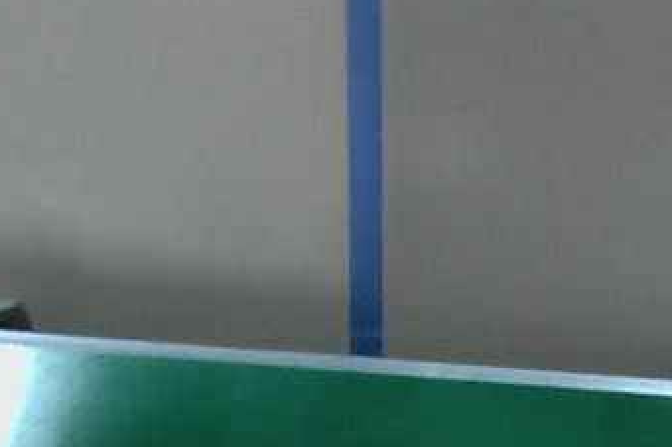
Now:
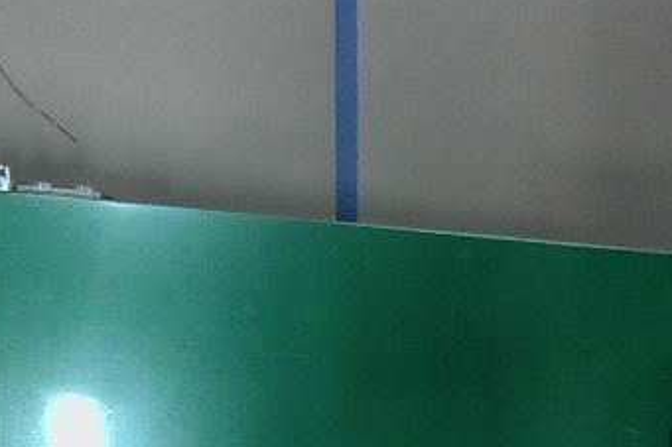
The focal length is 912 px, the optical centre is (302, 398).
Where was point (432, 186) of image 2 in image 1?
[493, 264]
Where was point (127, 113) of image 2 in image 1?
[0, 147]
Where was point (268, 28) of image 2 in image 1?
[235, 9]
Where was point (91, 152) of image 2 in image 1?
out of view
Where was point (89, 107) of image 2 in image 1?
out of view
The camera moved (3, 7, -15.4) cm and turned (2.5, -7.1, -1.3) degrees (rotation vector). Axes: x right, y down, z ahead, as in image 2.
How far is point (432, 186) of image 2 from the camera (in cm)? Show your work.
Match in image 1: (493, 264)
Lens distortion: small
Corrected for the turn = (493, 264) rotated by (-2.5, 7.1, 1.3) degrees = (616, 306)
Disparity in x = 616 - 432 = 184 px
Pixels from centre = 616 - 302 = 314 px
Depth = (focal length · move right - pixels from centre · move ahead) / disparity = (912 · 3 - 314 · (-15.4)) / 184 = (2736 - (-4835.6)) / 184 = 7571.6 / 184 = 41.1 cm
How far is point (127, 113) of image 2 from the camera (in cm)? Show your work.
Match in image 1: (0, 147)
Lens distortion: small
Corrected for the turn = (0, 147) rotated by (-2.5, 7.1, 1.3) degrees = (129, 191)
Disparity in y = 191 - 113 = 78 px
Pixels from centre = 191 - 398 = -207 px
Depth = (focal length · move down - pixels from centre · move ahead) / disparity = (912 · 7 - (-207) · (-15.4)) / 78 = (6384 - 3187.8) / 78 = 3196.2 / 78 = 41.0 cm
